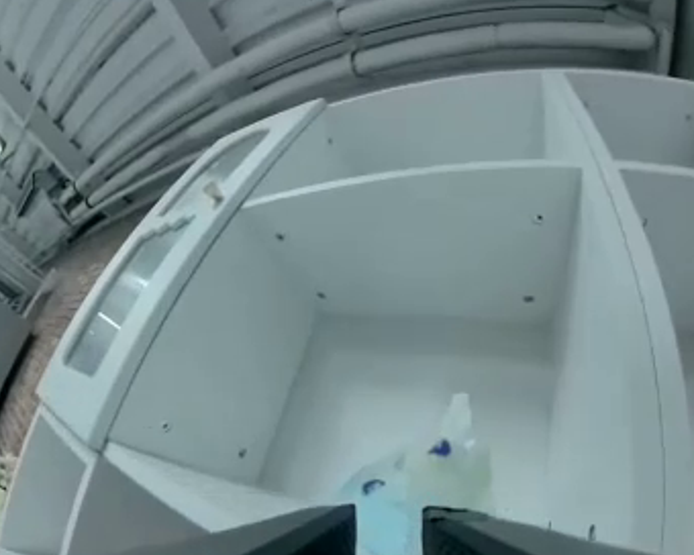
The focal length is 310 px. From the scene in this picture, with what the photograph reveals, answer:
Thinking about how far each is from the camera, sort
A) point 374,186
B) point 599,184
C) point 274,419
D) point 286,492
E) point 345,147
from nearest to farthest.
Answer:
point 599,184 → point 374,186 → point 286,492 → point 274,419 → point 345,147

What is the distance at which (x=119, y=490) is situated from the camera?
0.219 meters

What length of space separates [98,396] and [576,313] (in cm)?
45.5

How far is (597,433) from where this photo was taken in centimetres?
14.1

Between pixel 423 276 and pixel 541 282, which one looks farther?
pixel 423 276

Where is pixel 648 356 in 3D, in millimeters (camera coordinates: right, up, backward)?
(150, -30, -109)

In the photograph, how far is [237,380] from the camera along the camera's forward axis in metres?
0.377

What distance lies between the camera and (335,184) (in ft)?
1.098

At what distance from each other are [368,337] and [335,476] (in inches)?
8.42

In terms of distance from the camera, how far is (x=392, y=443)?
347mm

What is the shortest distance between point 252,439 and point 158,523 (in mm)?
165

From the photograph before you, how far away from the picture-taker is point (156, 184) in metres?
1.787

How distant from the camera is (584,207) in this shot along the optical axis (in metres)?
0.216

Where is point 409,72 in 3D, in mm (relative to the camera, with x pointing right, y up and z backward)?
(196, 726, -1025)

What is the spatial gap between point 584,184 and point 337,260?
294 millimetres

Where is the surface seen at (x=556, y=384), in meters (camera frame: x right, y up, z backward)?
(0.243, -0.114, -0.293)

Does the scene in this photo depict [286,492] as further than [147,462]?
Yes

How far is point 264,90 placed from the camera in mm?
1206

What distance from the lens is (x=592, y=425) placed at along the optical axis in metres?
0.152

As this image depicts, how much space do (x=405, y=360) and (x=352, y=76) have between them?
1.057 meters

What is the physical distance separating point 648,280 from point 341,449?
37.9 centimetres

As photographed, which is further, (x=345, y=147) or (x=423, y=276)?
(x=345, y=147)

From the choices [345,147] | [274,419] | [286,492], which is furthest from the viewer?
[345,147]
